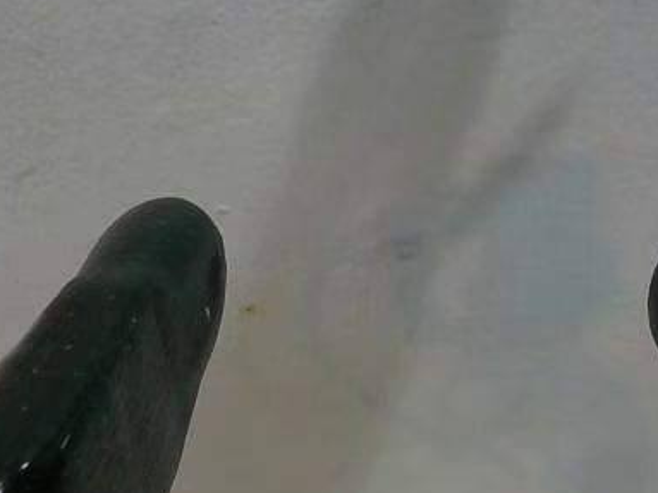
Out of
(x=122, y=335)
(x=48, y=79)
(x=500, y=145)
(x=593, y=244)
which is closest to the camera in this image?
(x=122, y=335)

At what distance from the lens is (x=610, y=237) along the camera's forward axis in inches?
13.21

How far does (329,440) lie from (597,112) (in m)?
0.227

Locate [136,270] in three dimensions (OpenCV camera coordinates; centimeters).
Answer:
(-2.1, 0.3, 8.1)

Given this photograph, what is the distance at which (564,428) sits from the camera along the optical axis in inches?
16.89

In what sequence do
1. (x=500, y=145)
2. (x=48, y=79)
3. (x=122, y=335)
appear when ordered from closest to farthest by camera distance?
(x=122, y=335) → (x=48, y=79) → (x=500, y=145)

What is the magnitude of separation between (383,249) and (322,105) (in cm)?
8.0

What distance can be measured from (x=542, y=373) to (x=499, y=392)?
2.7 cm

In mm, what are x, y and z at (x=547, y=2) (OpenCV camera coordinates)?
(83, -93, 256)

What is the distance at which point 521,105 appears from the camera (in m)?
0.283

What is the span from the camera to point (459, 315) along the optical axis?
35.3 centimetres

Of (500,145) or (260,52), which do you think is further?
(500,145)

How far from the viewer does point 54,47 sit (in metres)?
0.240

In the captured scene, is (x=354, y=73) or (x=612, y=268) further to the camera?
(x=612, y=268)

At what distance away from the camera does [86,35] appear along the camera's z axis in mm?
239

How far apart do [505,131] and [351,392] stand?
164mm

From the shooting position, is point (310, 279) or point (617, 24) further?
point (310, 279)

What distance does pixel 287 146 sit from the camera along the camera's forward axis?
0.278m

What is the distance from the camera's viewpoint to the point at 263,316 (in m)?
0.332

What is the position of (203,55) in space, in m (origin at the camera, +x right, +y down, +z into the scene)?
(-0.044, -0.067, 0.250)

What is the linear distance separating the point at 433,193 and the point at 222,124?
9.6cm

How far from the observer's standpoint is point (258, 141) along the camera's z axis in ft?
0.900

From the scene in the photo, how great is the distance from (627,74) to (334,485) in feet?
0.926
